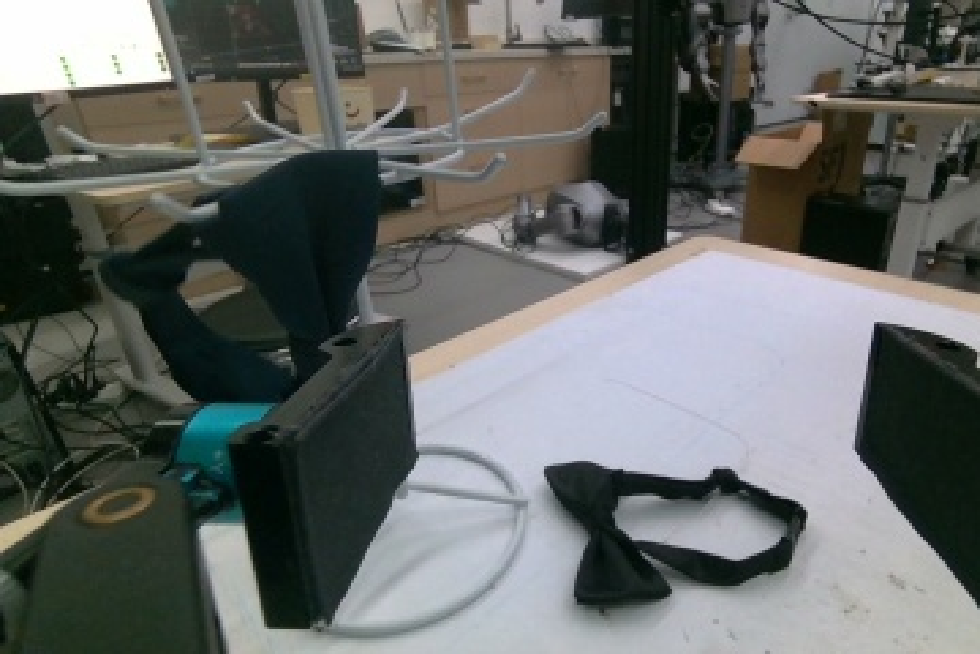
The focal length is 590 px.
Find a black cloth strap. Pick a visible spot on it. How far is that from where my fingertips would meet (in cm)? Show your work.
Where the fingertips would meet: at (628, 365), depth: about 11.4 cm
Black cloth strap: at (619, 579), depth: about 28.0 cm
Ahead = object depth - fingertip depth = 28.0 - 11.4 = 16.6 cm
Right of the fingertips: about 1.0 cm
Down from the fingertips: about 11.2 cm
Distance = sqrt(ahead^2 + right^2 + down^2) = sqrt(16.6^2 + 1.0^2 + 11.2^2) = 20.0 cm
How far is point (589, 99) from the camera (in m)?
3.44
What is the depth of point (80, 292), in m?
2.21
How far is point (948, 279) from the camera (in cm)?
228.6
